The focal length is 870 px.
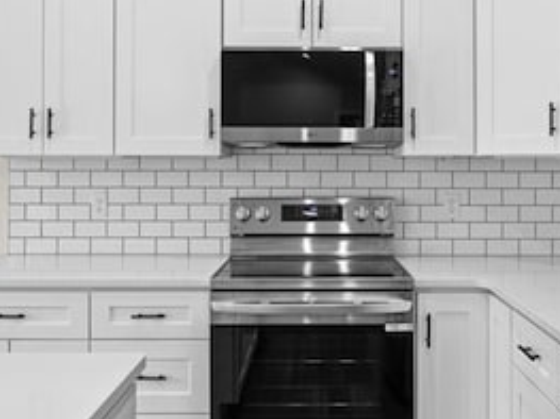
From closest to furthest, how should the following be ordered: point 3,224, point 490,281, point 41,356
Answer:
point 41,356
point 490,281
point 3,224

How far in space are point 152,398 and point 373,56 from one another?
156cm

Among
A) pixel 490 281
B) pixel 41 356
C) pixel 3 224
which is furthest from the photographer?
pixel 3 224

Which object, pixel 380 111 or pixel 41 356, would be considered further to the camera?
pixel 380 111

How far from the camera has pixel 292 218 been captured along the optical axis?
3775 millimetres

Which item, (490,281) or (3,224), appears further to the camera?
(3,224)

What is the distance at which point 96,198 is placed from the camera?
153 inches

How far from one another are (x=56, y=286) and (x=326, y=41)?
1.42 m

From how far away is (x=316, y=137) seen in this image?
341cm

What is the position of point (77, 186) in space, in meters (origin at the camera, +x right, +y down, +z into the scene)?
(-0.90, -0.11, 3.89)

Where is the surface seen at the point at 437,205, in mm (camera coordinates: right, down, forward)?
(703, -20, 3829)

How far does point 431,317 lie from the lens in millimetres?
3233

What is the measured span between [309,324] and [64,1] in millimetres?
1645

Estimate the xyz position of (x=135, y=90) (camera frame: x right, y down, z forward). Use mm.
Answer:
(-587, -487, 3529)

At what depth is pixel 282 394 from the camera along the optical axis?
316 cm

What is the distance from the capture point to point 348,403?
316 centimetres

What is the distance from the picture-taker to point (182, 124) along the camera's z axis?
353 centimetres

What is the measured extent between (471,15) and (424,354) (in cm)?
136

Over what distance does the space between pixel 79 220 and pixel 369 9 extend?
158 cm

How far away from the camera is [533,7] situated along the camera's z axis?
3.25 metres

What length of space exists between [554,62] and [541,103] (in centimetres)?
16

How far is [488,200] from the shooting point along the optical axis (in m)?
3.81
